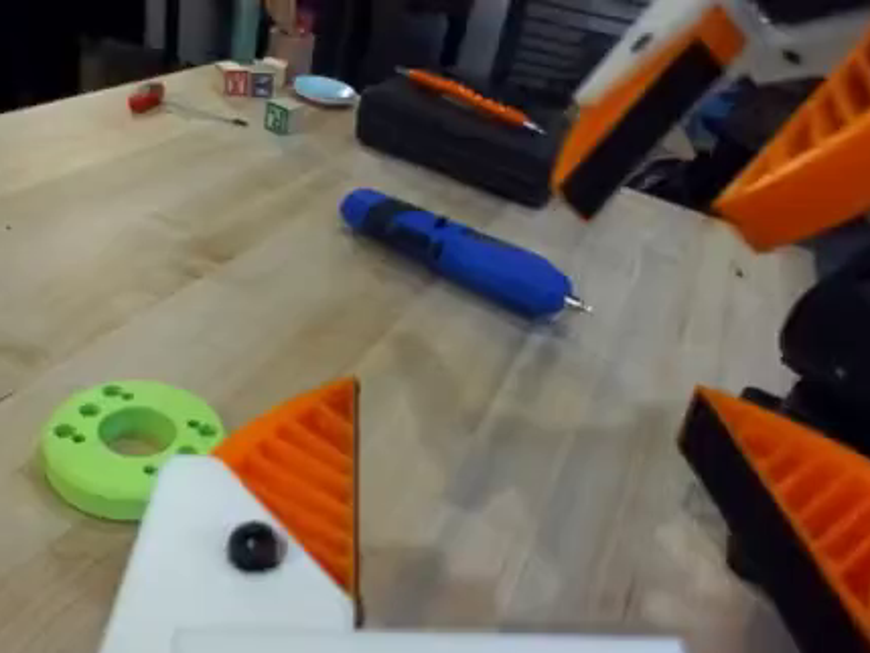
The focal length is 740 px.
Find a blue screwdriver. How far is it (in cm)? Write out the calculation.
Position in the image: (459, 250)
Opposite edges: (342, 202), (585, 310)
Apparent span = sqrt((585 - 342)**2 + (310 - 202)**2) = 266 px
Actual span ~ 22.3 cm
Distance from the camera = focal length * actual span / apparent span = 740 * 22.3 / 266 = 62.0 cm
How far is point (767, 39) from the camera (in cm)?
26.4
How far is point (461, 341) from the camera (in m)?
0.540
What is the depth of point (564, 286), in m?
0.568
